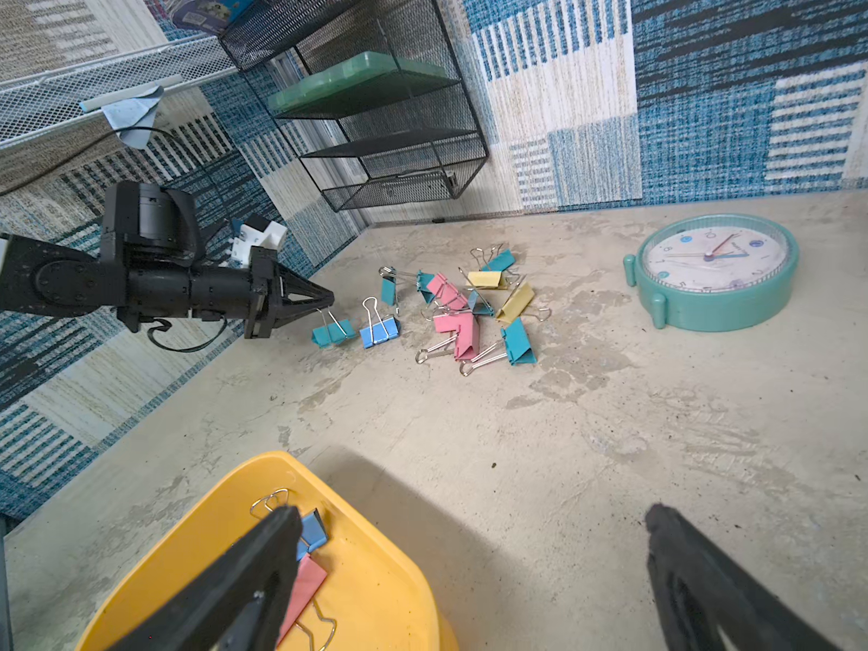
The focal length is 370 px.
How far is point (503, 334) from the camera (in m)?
0.397
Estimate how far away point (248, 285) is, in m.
0.415
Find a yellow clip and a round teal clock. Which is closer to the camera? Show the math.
Yellow clip: at (523, 292), depth: about 44.0 cm
Round teal clock: at (712, 269), depth: about 32.9 cm
Compare the depths: 32.9 < 44.0
Closer to the camera: round teal clock
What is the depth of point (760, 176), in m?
0.458
